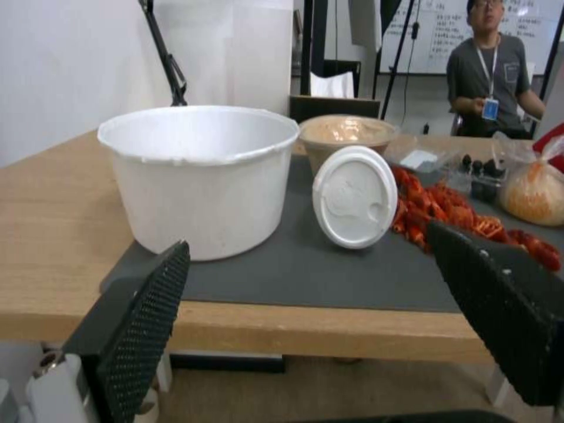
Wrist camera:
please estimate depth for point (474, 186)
Approximately 18.3 inches.
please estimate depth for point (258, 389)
Approximately 43.2 inches.
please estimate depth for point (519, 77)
Approximately 70.7 inches.
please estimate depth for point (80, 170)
Approximately 20.3 inches.
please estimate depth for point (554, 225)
Approximately 15.7 inches.
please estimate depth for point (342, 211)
Approximately 12.5 inches.
